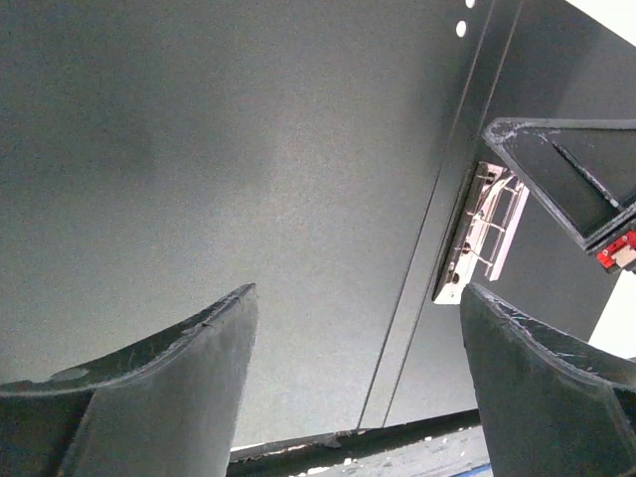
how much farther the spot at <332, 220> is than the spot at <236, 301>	11 cm
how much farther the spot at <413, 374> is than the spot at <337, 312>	5 cm
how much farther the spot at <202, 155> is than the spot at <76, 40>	3 cm
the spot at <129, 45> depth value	17 cm
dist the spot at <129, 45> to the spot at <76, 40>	2 cm
